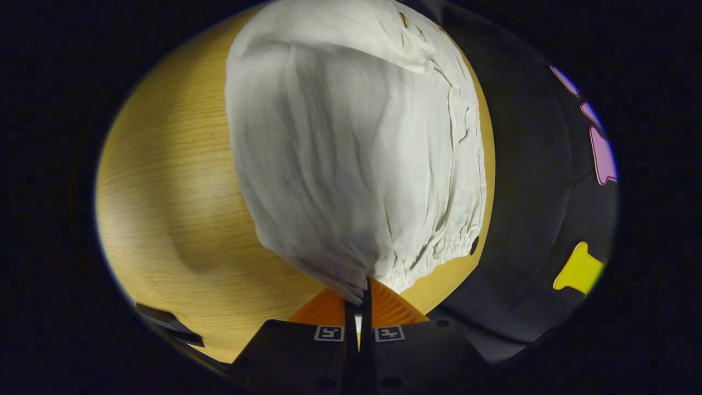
- Along the viewing direction, how far away is point (239,145)? In millimetres, please.
- 86 mm
- In this photo, does point (352,120) lie less than 200 mm from the point the shot was taken from? Write 1 for yes and 0 for no.
- 1
- Quick one: depth of point (403,147)? In millimetres, please.
- 148 mm
- Which has the lower depth value, point (238,212) or point (279,289)?
- point (238,212)
- How far off is point (323,205) from whoever took this picture? In millimetres, please.
- 119 mm
